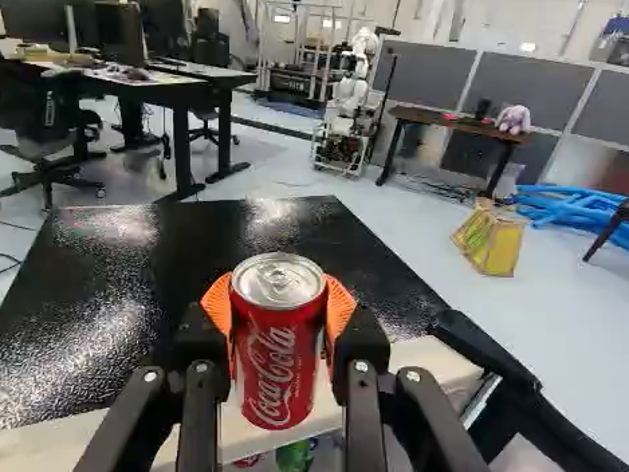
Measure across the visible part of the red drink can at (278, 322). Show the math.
True size ~ 11.6 cm
Opposite edges: (278, 252), (278, 429)
Apparent size = 429 - 252 = 177 px
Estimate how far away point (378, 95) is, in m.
2.981
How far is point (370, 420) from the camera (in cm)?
10.7
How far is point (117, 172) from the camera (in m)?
2.568
